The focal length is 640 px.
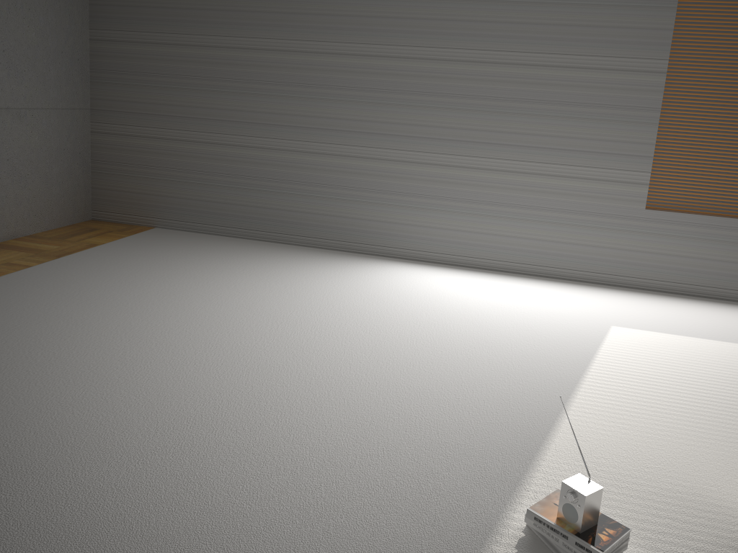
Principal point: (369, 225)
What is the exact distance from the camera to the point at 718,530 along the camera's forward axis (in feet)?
7.20

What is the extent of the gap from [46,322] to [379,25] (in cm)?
342

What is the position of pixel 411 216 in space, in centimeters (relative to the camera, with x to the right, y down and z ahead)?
(37, -8, 558)

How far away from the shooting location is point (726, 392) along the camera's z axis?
3.33 m

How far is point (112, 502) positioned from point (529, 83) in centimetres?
426

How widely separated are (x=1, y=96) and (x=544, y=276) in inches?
184

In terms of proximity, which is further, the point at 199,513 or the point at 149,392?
the point at 149,392

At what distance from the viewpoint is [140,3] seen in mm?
5836

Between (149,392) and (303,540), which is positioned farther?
(149,392)

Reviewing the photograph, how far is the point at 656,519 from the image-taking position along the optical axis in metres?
2.23

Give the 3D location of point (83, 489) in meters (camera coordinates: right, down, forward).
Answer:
(-0.97, 0.90, 2.16)

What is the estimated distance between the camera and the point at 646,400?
3.17 meters

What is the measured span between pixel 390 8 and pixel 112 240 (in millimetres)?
3125

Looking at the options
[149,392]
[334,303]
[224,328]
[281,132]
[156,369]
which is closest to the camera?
[149,392]

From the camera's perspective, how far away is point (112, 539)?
1939mm

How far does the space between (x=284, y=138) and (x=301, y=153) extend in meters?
0.21

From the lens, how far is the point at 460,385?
10.5 ft

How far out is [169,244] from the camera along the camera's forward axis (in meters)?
5.59

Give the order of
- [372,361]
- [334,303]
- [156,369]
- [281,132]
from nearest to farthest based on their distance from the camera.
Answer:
[156,369], [372,361], [334,303], [281,132]

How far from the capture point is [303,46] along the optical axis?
5.55 m

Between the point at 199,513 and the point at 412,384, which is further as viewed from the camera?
the point at 412,384

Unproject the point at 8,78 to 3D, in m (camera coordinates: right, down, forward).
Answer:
(-2.91, -1.18, 5.14)

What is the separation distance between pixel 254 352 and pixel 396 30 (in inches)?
123
